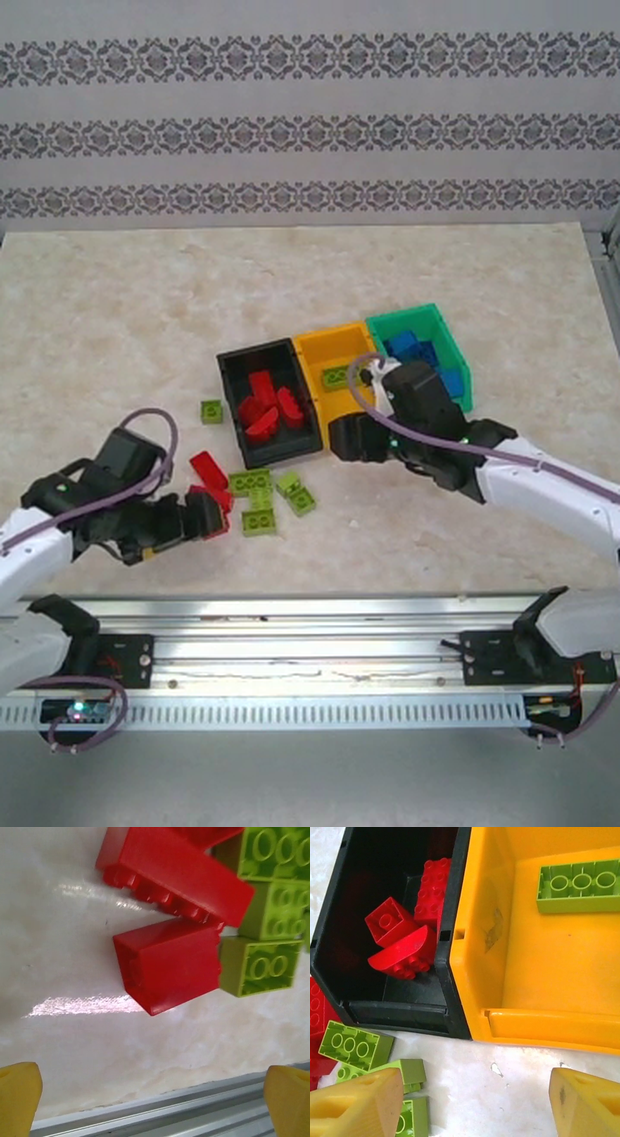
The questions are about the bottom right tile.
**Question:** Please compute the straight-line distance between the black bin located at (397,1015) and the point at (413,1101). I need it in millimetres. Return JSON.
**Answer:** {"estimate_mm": 66}

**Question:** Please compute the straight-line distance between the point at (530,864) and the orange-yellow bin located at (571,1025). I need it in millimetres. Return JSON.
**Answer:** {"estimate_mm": 158}

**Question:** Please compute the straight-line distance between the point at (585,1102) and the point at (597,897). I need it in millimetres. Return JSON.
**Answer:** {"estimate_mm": 157}

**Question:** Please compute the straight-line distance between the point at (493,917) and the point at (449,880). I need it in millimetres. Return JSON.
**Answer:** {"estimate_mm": 40}

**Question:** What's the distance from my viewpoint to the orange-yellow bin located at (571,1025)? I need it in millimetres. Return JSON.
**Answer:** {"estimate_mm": 143}

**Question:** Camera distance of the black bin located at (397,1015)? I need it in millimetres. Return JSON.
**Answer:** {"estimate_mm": 197}

